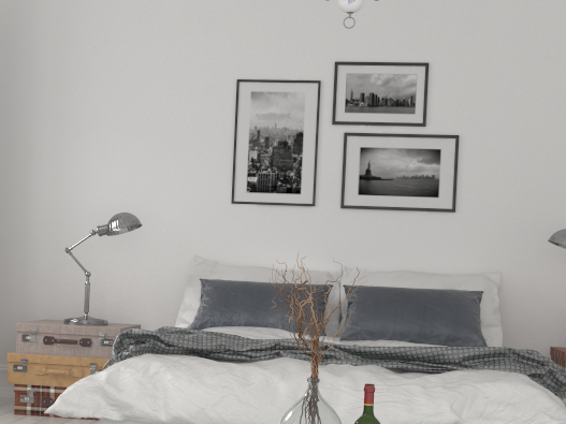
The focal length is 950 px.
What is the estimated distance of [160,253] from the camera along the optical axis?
20.6 feet

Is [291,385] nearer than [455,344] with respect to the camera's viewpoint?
Yes

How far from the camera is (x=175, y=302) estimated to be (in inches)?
246

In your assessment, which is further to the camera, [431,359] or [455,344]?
[455,344]

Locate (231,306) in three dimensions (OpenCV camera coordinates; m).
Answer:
(-0.30, 0.55, 5.55)

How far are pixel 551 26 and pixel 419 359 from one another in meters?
2.84

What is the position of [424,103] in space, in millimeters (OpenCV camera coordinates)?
(894, -682, 6179)

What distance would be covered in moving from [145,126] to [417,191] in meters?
1.83

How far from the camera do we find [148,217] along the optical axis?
248 inches

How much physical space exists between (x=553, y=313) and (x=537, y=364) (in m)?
1.92

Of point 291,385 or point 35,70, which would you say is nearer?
point 291,385

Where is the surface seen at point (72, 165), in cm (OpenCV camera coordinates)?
(-141, -31, 636)

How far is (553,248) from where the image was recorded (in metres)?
6.06

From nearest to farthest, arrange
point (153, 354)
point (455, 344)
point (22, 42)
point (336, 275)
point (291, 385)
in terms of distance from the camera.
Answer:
point (291, 385), point (153, 354), point (455, 344), point (336, 275), point (22, 42)

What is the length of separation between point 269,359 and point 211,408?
56 cm

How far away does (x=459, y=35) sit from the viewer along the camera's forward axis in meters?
6.20

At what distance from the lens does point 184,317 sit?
5769mm

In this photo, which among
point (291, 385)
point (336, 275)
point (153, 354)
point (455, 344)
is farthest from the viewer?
point (336, 275)

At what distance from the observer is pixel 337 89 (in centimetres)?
624

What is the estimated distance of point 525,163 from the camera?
611 cm

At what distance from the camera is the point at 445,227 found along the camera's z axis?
20.1 feet

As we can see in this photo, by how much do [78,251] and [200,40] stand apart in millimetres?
1616

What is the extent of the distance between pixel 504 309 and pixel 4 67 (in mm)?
3669
